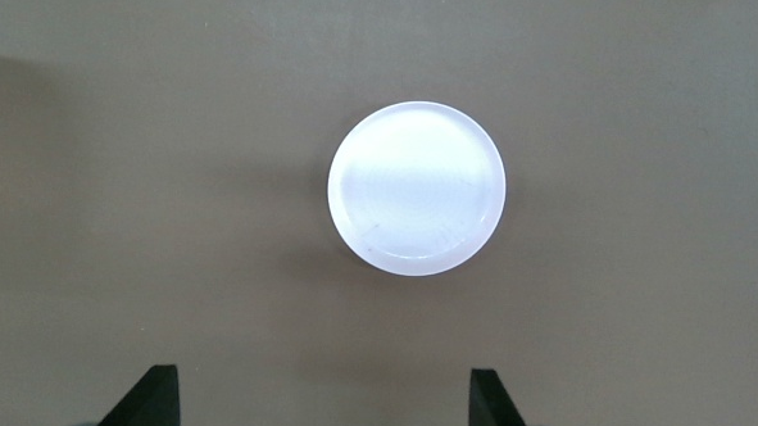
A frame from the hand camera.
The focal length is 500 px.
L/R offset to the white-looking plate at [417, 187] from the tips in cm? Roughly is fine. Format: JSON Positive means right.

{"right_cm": 7}

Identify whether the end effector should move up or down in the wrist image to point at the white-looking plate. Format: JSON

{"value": "up"}

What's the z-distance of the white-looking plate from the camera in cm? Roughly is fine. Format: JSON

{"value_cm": 53}

